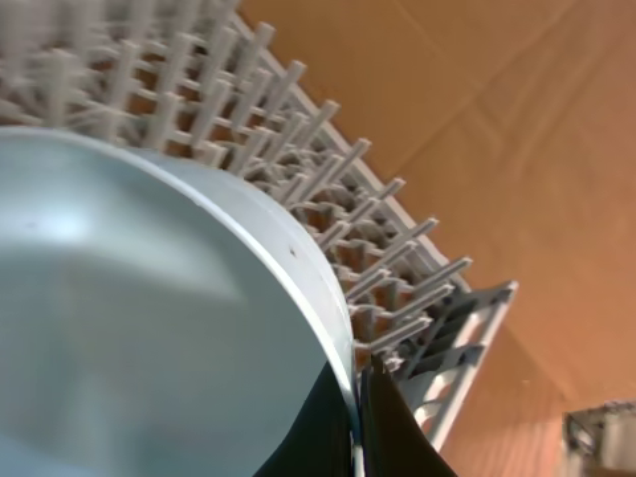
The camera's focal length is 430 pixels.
- measured depth of point 505,82 (mm): 438
- which farther point 77,309 vs point 36,74: point 36,74
- point 195,296 z-depth (mm): 141
